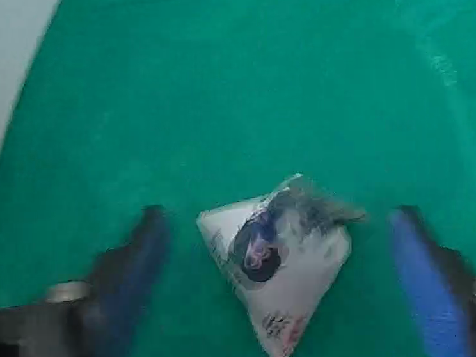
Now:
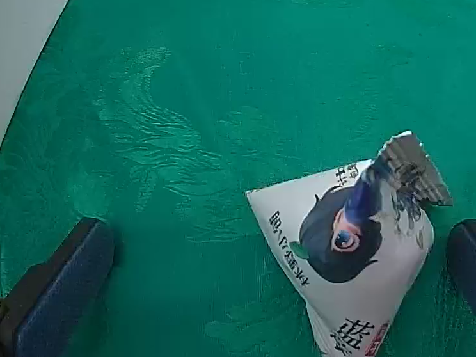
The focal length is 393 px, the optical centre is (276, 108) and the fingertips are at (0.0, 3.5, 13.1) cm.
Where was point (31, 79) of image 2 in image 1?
[11, 124]
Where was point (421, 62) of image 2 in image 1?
[342, 93]
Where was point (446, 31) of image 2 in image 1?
[366, 63]
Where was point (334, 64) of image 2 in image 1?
[266, 100]
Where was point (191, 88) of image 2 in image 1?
[145, 127]
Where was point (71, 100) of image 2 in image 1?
[46, 142]
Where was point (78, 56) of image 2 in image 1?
[49, 101]
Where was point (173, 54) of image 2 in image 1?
[129, 96]
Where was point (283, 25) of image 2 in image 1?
[223, 65]
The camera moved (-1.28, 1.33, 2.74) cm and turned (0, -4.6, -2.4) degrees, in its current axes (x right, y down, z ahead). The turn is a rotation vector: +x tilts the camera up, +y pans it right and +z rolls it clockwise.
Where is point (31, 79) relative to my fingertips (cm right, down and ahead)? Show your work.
Same point in image 1: (11, 124)
Lens distortion: too large to triangulate
Estimated depth: about 14.2 cm
Right of the camera: about -10.3 cm
Down from the camera: about -1.3 cm
Offset = (right, down, depth) - fingertips = (-10.3, -1.3, 14.2) - (0.0, 3.5, 13.1) = (-10.3, -4.8, 1.1) cm
If I closed now, would that point be between the fingertips? no
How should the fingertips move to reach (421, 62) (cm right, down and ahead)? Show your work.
Same point in image 1: (342, 93)
Lens distortion: too large to triangulate
Estimated depth: about 14.7 cm
Right of the camera: about 5.7 cm
Down from the camera: about -1.8 cm
Offset = (right, down, depth) - fingertips = (5.7, -1.8, 14.7) - (0.0, 3.5, 13.1) = (5.7, -5.3, 1.6) cm
If I closed now, would that point be between the fingertips? no
